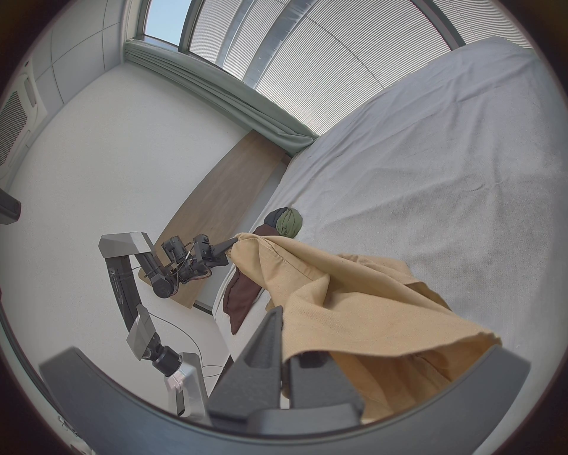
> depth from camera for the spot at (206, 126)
Approximately 1114 mm.
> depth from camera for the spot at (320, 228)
Approximately 419 mm.
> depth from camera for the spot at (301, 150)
Approximately 1249 mm.
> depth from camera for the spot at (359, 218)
Approximately 315 mm.
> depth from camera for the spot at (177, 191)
Approximately 917 mm.
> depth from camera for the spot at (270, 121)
Approximately 1110 mm.
